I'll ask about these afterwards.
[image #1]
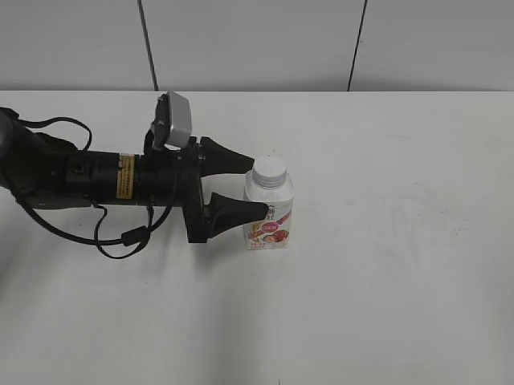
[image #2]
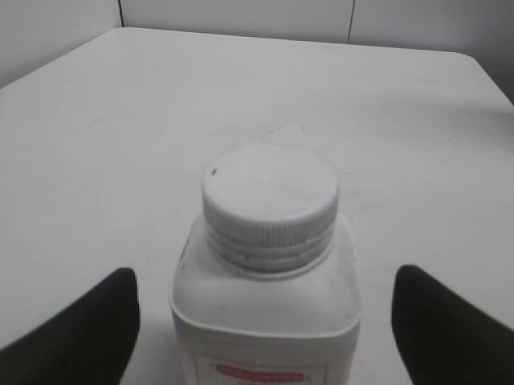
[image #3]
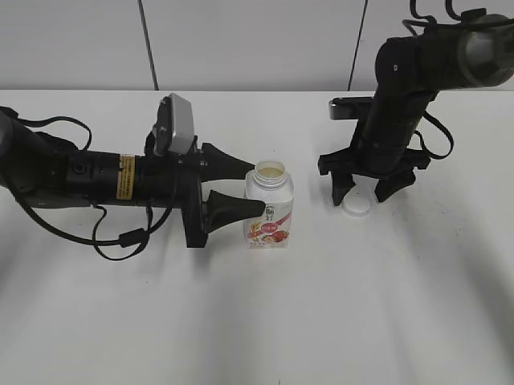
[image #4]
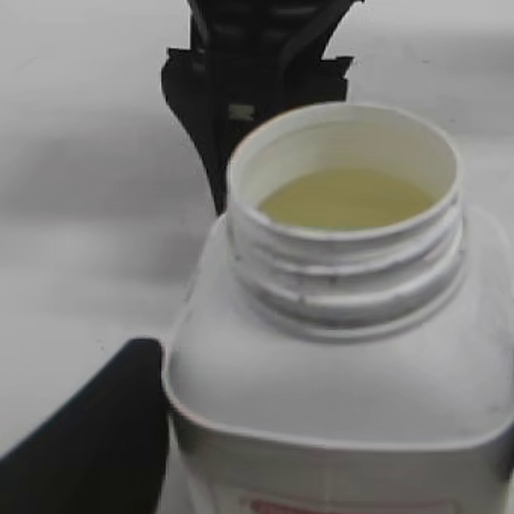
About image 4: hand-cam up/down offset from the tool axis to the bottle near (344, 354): Up 1.6 centimetres.
